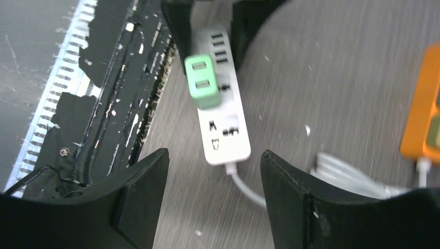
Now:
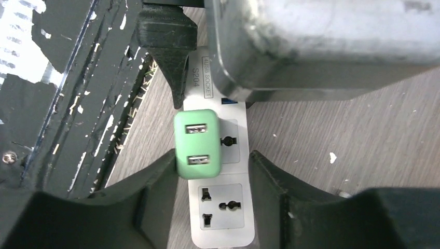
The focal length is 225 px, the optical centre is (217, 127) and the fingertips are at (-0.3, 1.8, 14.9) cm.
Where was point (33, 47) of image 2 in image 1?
[80, 72]
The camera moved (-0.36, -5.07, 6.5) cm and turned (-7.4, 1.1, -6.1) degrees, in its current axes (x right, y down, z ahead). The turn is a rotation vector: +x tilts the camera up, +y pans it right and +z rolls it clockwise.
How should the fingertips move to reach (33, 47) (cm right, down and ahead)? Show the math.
In image 1: (80, 72)
Lens distortion: small
Corrected for the turn = (80, 72) rotated by (7.4, -1.1, 6.1) degrees = (76, 24)
Shift in x = 76 - 33 = 43 px
Pixels from centre = 76 - 217 = -141 px
Depth = (focal length * move right - pixels from centre * move ahead) / shift = (225 * (-0.36) - (-141) * 6.5) / 43 = (-81 - (-916.5)) / 43 = 835.5 / 43 = 19.4 cm
Right of the camera ~ -16.1 cm
Down from the camera ~ -6.9 cm
From the fingertips = (right, down, depth) - fingertips = (-16.1, -6.9, 19.4) - (-0.3, 1.8, 14.9) = (-15.8, -8.7, 4.5) cm
If I closed now, would that point be between the fingertips? no
